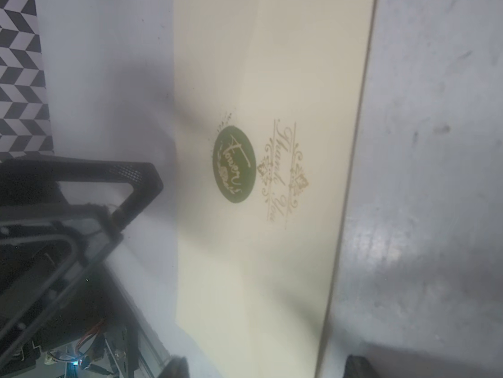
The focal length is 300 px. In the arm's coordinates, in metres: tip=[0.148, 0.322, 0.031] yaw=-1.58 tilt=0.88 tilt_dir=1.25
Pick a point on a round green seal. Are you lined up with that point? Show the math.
Round green seal: pixel (233, 155)
Where the gripper would land if it went straight down: (305, 334)
Gap right in the picture ≈ -0.041 m
Gap up in the picture ≈ 0.059 m
Picture right, in the arm's axes = (cos(yaw), sin(yaw)) = (cos(-1.58), sin(-1.58)) = (-0.009, -1.000)
Picture up, in the arm's axes = (-sin(yaw), cos(yaw)) = (1.000, -0.009)
Move = gap right * picture right + gap up * picture up = -0.041 * (-0.009, -1.000) + 0.059 * (1.000, -0.009) = (0.059, 0.040) m
New position = tip + move = (0.148, 0.322) + (0.059, 0.040) = (0.207, 0.362) m
Length of the move = sqrt(0.059^2 + 0.040^2) = 0.071 m
Lined up (within 0.02 m)? 0.071 >= 0.02, so no
